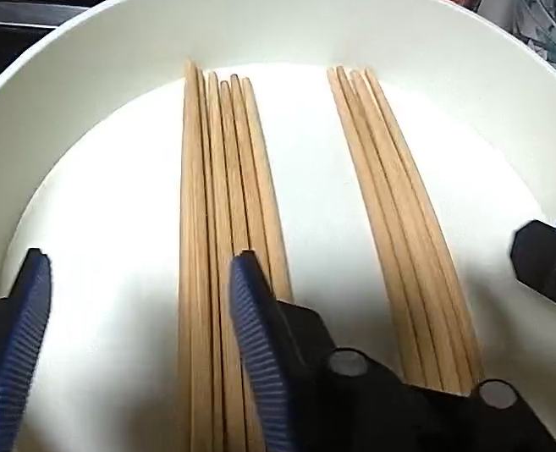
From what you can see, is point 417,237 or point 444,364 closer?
point 444,364

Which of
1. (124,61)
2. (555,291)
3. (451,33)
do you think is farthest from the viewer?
(451,33)

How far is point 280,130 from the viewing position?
25.1 cm

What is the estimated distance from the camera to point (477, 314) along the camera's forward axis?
0.721 ft

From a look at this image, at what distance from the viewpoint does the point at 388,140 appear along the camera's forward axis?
256 mm

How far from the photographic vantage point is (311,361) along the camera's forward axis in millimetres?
89

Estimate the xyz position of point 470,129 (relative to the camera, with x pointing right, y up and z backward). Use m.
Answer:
(0.108, 0.047, -0.270)

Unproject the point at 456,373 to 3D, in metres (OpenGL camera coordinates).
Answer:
(0.076, -0.062, -0.202)

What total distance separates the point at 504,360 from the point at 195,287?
139mm

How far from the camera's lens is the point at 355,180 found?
0.24 meters

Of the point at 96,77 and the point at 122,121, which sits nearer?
the point at 96,77

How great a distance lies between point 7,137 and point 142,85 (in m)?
0.08

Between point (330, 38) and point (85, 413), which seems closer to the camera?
point (85, 413)

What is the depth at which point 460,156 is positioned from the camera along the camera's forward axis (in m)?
0.26

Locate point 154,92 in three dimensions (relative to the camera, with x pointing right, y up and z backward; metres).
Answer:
(-0.061, 0.066, -0.247)

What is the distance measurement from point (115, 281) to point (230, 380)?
6.1cm

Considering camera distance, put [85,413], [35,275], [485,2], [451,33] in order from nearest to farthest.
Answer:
[35,275] → [85,413] → [451,33] → [485,2]

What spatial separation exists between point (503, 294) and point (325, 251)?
8.9 centimetres

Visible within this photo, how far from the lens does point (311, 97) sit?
264 millimetres

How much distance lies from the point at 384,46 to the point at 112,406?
0.21m

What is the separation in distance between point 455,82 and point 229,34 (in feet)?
0.41

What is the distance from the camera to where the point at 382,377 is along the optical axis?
3.29 inches

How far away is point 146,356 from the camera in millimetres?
187
